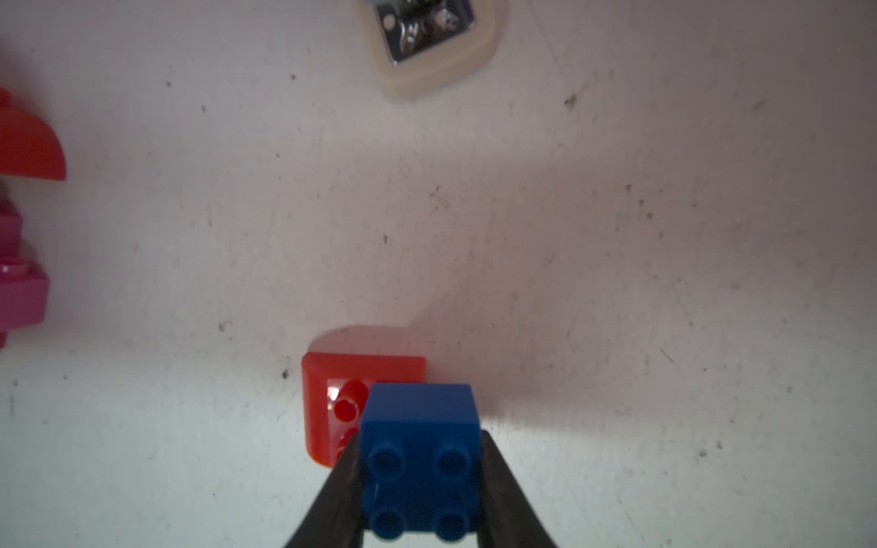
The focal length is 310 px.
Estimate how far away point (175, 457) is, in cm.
13.5
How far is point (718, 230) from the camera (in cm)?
10.4
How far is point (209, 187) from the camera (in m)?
0.12
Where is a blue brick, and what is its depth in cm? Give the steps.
Pixel: (418, 427)
Endpoints: (361, 461), (479, 463)
Size in the image = √((479 − 361)² + (463 − 461)²) = 118 px
Physical size ≈ 3.0 cm
Depth = focal length × physical size ÷ size in the image = 310 × 3.0 ÷ 118 = 7.9 cm
